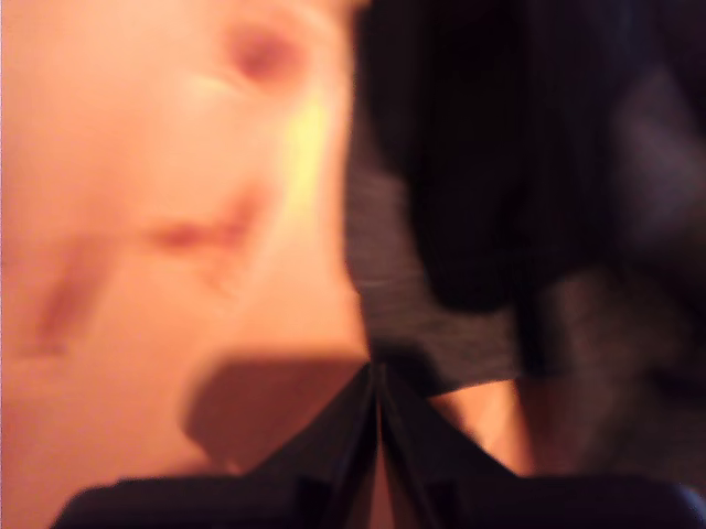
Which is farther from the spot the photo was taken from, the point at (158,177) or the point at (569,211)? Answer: point at (158,177)
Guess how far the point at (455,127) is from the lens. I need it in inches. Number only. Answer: 6.2
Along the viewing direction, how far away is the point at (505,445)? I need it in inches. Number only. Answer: 6.3
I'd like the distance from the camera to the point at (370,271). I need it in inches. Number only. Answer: 6.5
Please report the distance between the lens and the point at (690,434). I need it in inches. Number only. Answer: 5.9
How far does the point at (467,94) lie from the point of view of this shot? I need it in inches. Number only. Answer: 6.1
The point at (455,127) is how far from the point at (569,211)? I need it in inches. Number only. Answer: 1.7
